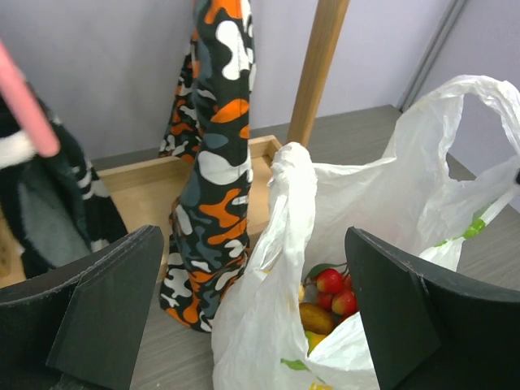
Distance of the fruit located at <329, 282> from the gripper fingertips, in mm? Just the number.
338

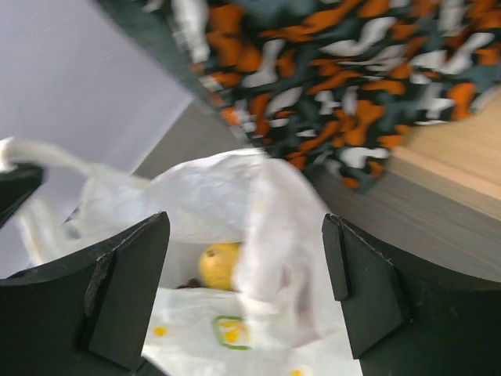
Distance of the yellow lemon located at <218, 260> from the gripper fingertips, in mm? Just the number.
271

